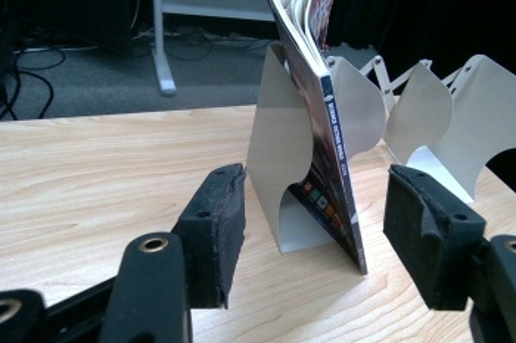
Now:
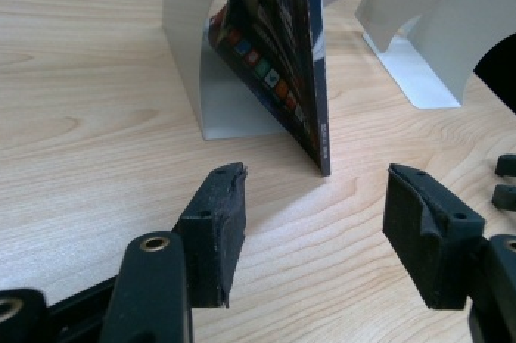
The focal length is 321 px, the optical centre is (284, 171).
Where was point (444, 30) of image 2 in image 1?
[453, 141]
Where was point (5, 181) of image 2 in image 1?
hidden
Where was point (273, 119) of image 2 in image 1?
[324, 232]
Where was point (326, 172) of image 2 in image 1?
[364, 272]
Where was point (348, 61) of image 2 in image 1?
[377, 173]
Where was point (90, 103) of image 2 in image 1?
hidden
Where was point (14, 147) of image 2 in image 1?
hidden
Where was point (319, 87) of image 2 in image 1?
[355, 233]
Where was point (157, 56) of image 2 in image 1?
[245, 191]
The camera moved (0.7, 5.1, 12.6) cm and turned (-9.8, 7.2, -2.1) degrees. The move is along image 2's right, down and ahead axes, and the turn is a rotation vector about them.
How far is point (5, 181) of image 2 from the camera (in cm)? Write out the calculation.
In image 1: hidden, so can't triangulate
Estimated depth ≈ 17.2 cm
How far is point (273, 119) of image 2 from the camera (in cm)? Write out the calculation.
In image 1: (324, 232)
Lens distortion: small
Without the rotation = (324, 232) rotated by (9.8, -7.2, 2.1) degrees = (282, 177)
Shift in y = 177 - 119 = 58 px
Pixels from centre = 177 - 171 = 6 px
Depth = (focal length × move down - pixels from centre × move ahead) / shift = (321 × 5.1 - 6 × 12.6) / 58 = (1637.1 - 75.6) / 58 = 1561.5 / 58 = 26.9 cm
